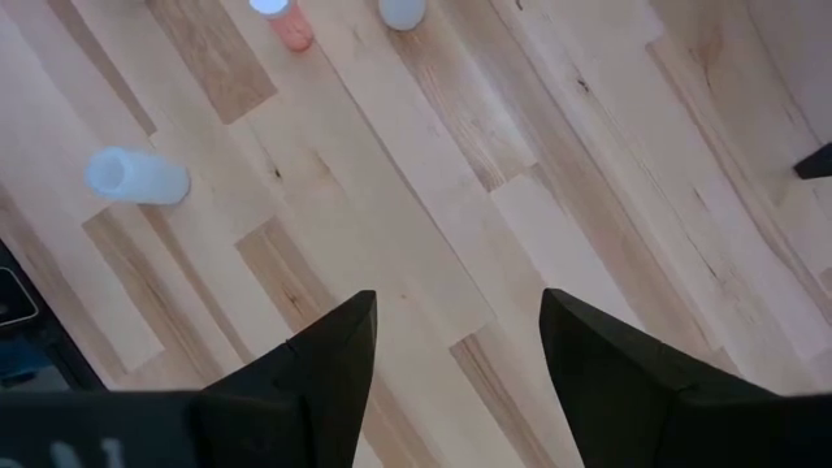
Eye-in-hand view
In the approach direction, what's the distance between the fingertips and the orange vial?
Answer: Around 8.0 inches
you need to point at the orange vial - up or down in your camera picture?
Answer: Up
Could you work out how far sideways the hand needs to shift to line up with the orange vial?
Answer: 3.6 inches to the left
